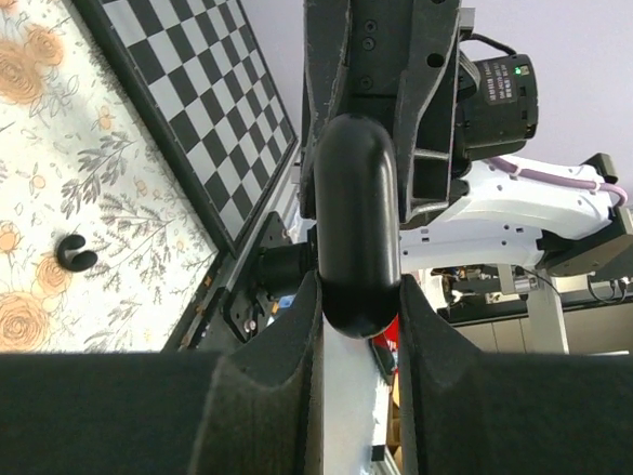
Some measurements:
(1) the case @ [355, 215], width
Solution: 0.023 m
